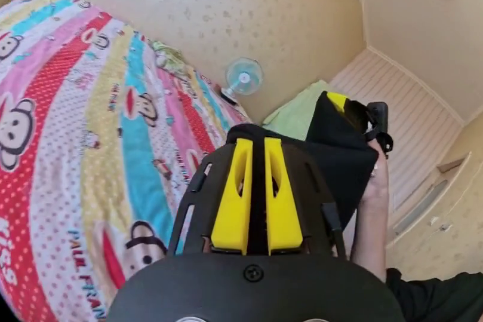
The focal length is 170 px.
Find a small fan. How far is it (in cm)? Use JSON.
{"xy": [244, 77], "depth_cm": 185.6}
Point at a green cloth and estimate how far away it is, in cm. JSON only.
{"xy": [294, 119], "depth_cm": 293.9}
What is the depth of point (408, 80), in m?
2.569
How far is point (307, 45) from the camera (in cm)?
241.8
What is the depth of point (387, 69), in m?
2.839
